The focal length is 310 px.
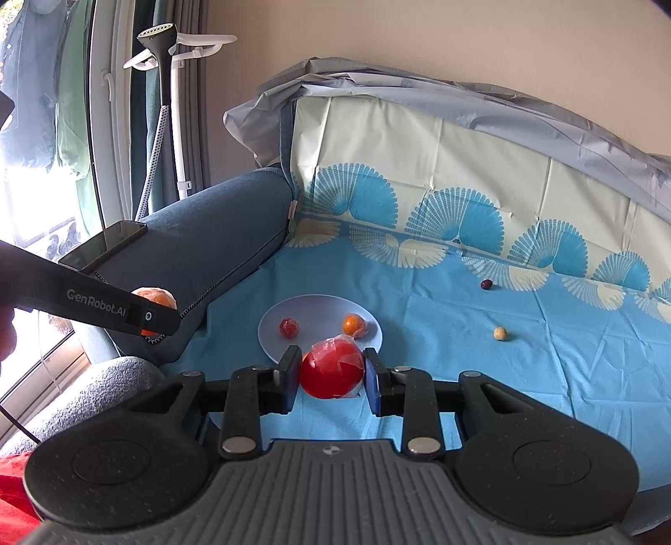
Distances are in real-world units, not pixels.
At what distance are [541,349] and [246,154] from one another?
1117mm

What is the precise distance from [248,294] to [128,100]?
85.5 cm

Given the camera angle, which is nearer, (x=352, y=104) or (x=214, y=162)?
(x=352, y=104)

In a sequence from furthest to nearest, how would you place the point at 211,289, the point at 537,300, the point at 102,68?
the point at 102,68 → the point at 537,300 → the point at 211,289

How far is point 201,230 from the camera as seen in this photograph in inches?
21.08

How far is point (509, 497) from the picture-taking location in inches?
1.49

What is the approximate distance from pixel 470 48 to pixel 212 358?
41.16 inches

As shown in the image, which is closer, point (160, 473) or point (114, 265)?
point (160, 473)

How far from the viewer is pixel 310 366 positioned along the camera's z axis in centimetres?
12.6

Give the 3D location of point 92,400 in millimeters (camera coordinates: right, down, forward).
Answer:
(-254, 126, 243)

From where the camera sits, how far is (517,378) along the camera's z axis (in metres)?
0.440

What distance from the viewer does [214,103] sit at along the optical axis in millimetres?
1010

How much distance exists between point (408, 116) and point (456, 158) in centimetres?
16.7

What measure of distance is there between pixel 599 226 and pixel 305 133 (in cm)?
89.6

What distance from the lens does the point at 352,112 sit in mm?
761

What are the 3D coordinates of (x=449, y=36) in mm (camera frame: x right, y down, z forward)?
(356, -745, 687)

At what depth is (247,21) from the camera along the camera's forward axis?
81.2 centimetres

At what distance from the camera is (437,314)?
59.2 cm

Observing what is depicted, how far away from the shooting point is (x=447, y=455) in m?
0.055

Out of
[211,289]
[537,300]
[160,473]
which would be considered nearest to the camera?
[160,473]

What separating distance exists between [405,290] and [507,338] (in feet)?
0.784

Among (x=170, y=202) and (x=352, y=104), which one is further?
(x=170, y=202)

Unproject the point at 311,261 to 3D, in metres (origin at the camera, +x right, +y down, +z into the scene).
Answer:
(-0.051, -0.047, 0.744)
